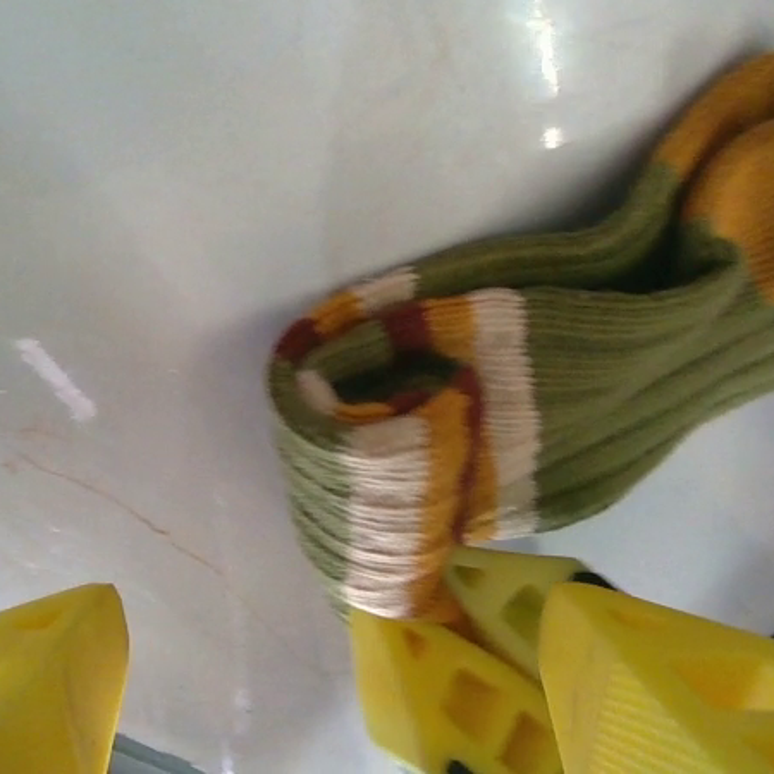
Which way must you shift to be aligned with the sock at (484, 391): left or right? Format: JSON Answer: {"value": "right"}
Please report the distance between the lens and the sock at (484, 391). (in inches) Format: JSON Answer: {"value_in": 4.9}
